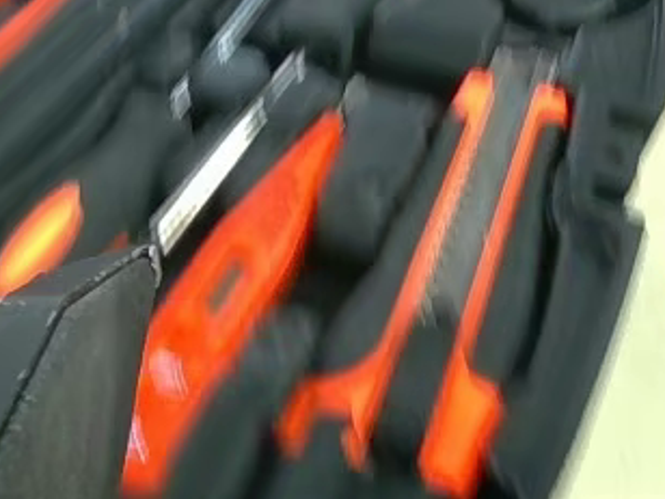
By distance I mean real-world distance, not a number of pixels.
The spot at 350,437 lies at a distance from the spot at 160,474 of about 3.5 centimeters.
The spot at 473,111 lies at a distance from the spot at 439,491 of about 10.6 centimeters.
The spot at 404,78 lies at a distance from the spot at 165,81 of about 6.7 centimeters.
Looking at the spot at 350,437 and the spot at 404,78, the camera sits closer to the spot at 350,437.
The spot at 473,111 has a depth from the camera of 22.2 centimeters.
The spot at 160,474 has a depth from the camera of 15.4 centimeters.
